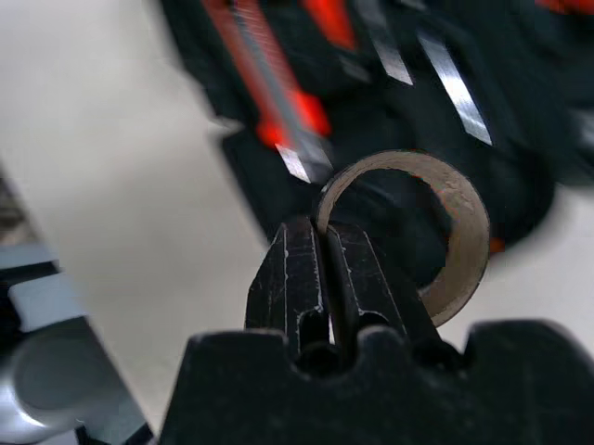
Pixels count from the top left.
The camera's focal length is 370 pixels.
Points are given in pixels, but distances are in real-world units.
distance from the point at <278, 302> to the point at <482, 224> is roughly 6.5 centimeters
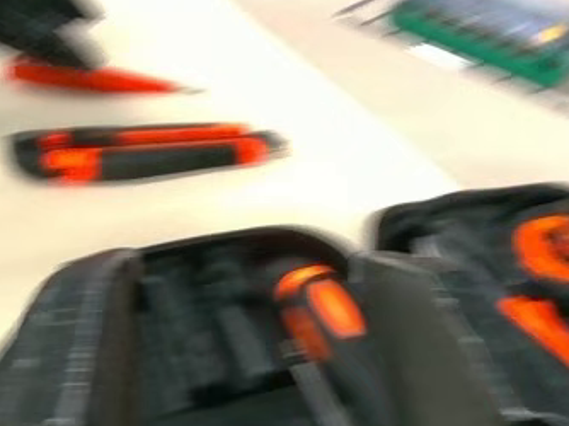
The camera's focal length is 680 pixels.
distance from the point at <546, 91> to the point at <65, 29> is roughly 36.7 centimeters
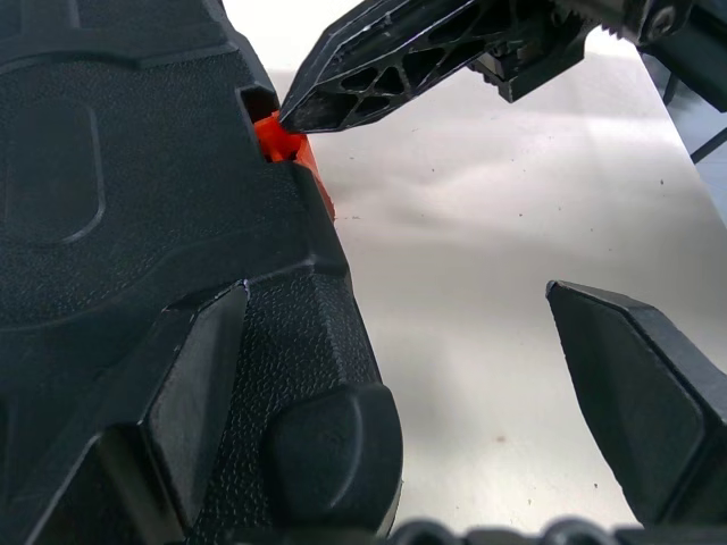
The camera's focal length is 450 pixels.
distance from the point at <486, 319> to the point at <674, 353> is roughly 9.4 centimeters
